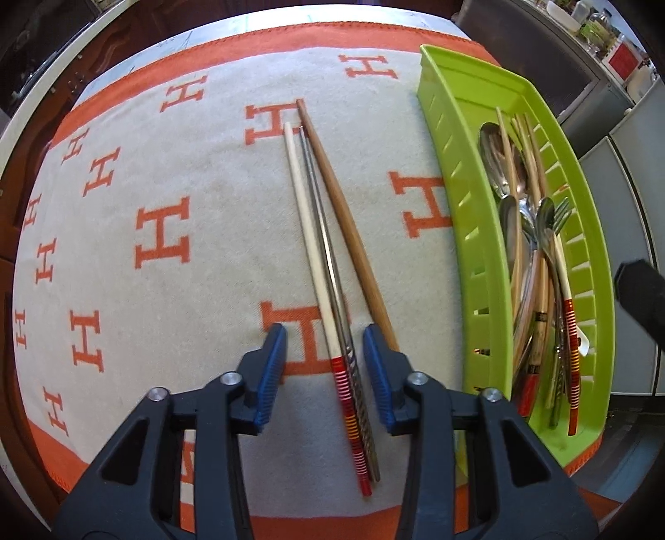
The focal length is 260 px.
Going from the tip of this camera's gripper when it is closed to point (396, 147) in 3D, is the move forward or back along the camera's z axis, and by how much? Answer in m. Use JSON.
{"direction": "forward", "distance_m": 0.027}

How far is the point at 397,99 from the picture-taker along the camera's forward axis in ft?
0.56

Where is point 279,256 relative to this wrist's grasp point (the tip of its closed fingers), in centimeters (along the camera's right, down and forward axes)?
(-2.5, -3.8, 0.7)

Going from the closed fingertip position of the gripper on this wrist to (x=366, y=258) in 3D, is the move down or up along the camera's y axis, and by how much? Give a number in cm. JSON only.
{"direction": "up", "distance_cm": 3.6}

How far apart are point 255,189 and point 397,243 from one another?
0.296 ft

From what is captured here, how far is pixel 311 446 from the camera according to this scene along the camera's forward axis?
0.11m

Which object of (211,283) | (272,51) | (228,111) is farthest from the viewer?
(272,51)

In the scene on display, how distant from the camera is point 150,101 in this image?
0.18 metres

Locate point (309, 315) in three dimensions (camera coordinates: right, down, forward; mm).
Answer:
(-9, 28, 130)

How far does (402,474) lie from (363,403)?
2.23 inches

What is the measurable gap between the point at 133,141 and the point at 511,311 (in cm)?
29.3

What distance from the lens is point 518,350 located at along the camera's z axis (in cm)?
10.2

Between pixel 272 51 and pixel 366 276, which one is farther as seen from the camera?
pixel 272 51

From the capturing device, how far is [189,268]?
0.446 ft

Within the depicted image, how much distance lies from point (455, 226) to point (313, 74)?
0.17m

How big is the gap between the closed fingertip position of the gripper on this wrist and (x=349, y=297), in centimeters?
2.1

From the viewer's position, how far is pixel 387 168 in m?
0.15

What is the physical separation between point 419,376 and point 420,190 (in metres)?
0.11

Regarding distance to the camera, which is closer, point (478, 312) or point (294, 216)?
point (478, 312)

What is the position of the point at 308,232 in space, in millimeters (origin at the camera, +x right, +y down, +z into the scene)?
(-10, -16, 141)

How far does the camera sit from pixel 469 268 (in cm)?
12.3

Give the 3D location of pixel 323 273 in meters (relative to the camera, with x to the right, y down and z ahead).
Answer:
(-0.001, 0.006, 0.135)

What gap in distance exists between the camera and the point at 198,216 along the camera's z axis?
0.473ft

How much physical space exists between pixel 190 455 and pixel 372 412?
11.5 centimetres

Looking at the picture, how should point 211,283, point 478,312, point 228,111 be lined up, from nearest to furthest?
point 478,312 → point 211,283 → point 228,111

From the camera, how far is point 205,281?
134 millimetres

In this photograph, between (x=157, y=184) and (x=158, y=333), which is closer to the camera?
(x=158, y=333)
